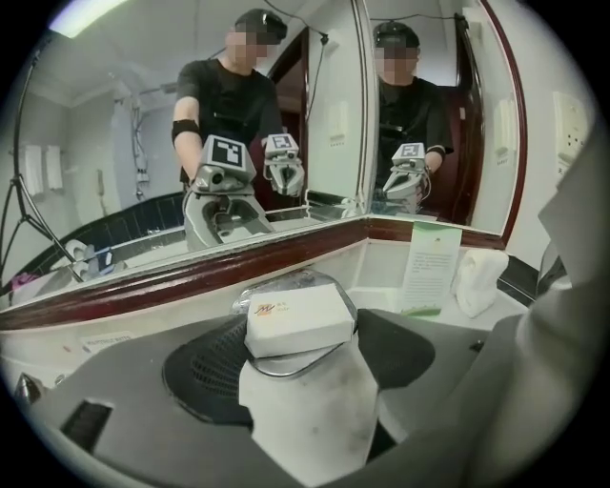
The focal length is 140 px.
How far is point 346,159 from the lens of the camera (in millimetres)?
503

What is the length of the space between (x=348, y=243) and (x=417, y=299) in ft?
0.48

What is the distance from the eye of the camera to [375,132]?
0.15 meters

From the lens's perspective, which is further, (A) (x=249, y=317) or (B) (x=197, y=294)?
(B) (x=197, y=294)

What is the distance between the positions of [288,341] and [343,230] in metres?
0.14

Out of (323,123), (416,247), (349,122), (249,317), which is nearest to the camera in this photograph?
(249,317)

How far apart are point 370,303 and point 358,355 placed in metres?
0.09

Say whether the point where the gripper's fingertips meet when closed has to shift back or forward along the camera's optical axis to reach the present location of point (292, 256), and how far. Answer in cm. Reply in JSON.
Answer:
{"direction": "forward", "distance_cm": 3.8}

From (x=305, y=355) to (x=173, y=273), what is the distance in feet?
0.40

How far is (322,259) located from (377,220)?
0.10 m

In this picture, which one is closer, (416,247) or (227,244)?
(227,244)

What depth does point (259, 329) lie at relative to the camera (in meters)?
0.08

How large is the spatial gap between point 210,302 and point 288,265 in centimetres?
8.6

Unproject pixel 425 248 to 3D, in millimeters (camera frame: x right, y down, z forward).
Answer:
(176, 8, 166)

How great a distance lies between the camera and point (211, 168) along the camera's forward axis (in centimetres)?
17.1

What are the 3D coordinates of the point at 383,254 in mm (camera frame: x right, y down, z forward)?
(131, 20, 209)

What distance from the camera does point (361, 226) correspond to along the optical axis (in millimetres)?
196

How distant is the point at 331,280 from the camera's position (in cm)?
15.6

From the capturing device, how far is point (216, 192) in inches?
7.43

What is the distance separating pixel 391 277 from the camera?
219mm

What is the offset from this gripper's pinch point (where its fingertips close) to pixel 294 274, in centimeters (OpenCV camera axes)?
(-1.6, -1.8, 4.3)

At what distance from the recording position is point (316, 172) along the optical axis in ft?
2.23

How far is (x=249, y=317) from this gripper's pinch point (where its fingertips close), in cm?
5.0

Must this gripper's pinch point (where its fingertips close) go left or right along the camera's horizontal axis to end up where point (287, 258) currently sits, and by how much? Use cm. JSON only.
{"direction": "left", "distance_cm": 2.2}

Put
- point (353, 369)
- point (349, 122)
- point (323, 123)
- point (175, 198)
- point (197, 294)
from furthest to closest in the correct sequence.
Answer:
point (175, 198)
point (323, 123)
point (349, 122)
point (353, 369)
point (197, 294)

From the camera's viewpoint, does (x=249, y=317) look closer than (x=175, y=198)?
Yes

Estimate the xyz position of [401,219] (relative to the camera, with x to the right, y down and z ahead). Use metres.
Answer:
(0.145, -0.033, 0.181)
